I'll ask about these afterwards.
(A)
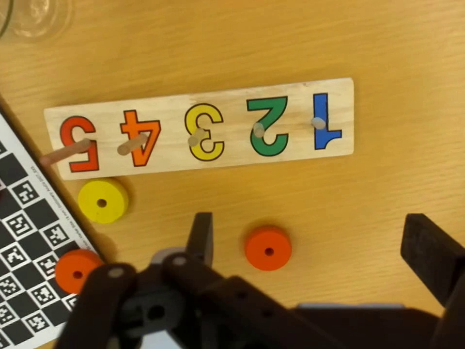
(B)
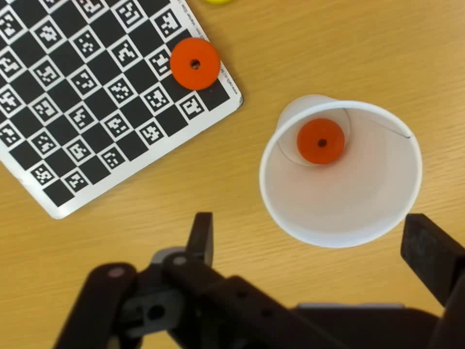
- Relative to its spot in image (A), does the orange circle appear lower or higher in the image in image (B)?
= higher
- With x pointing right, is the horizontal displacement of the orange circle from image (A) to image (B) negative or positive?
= negative
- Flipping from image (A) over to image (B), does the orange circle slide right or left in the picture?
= left
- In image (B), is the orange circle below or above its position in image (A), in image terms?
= above
